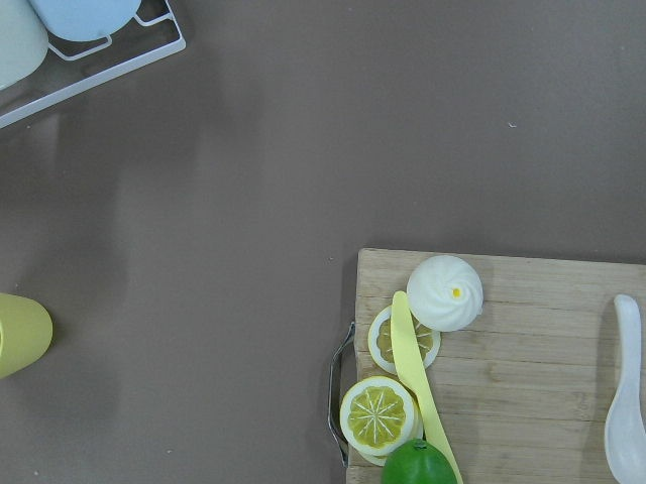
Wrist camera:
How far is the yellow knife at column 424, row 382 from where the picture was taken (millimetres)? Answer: 370 millimetres
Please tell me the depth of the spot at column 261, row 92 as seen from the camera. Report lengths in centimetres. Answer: 41.7 centimetres
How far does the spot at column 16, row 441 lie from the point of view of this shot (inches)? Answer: 14.9 inches
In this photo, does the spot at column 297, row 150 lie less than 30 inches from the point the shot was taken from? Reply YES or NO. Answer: YES
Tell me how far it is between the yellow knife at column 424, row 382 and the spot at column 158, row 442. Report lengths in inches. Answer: 8.7 inches
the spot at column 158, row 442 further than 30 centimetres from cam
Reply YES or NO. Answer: YES
